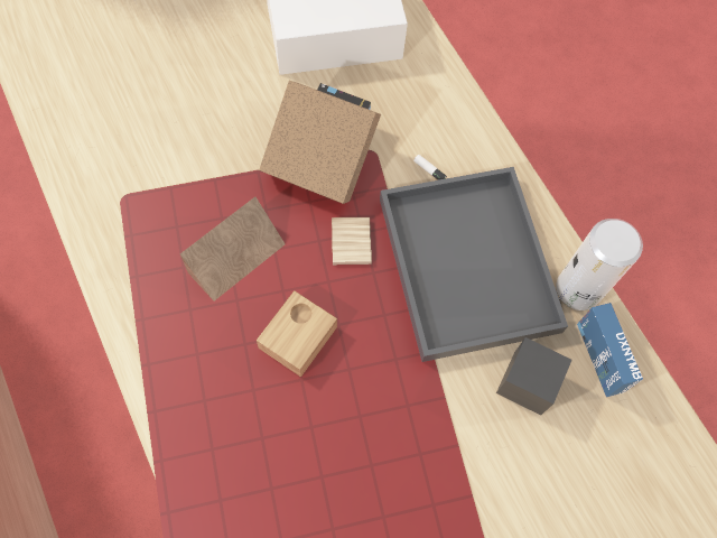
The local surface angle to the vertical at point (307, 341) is 90°.
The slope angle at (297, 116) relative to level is 34°.
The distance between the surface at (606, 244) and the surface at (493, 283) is 15.4 centimeters.
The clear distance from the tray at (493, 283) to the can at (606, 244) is 0.8 centimeters.
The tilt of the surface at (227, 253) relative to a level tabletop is 48°.
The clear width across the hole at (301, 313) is 2.3 centimeters.
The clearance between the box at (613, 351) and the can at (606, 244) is 1.2 centimeters.
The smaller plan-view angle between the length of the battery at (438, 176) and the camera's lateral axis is 42°.
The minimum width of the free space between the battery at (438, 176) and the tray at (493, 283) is 0.6 centimeters.
